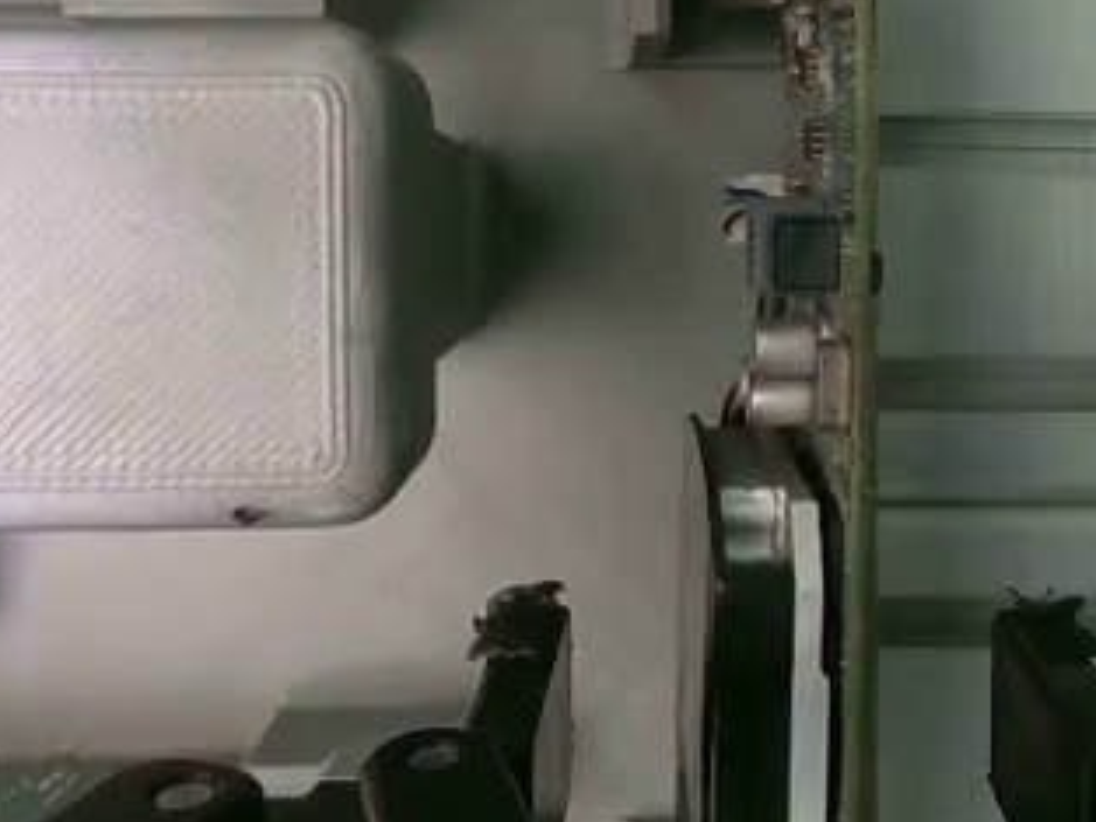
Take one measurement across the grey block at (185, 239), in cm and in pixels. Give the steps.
True size ≈ 2.8 cm
Edges: (185, 26), (185, 526)
Size in pixels = 526 - 26 = 500 px
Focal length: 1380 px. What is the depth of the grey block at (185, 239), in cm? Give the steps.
Distance = focal length · true size / size in pixels = 1380 · 2.8 / 500 = 7.7 cm
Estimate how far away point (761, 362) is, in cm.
15.2
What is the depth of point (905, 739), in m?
0.229
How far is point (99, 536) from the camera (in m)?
0.214
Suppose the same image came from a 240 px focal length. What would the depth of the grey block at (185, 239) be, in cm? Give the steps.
Distance = focal length · true size / size in pixels = 240 · 2.8 / 500 = 1.3 cm
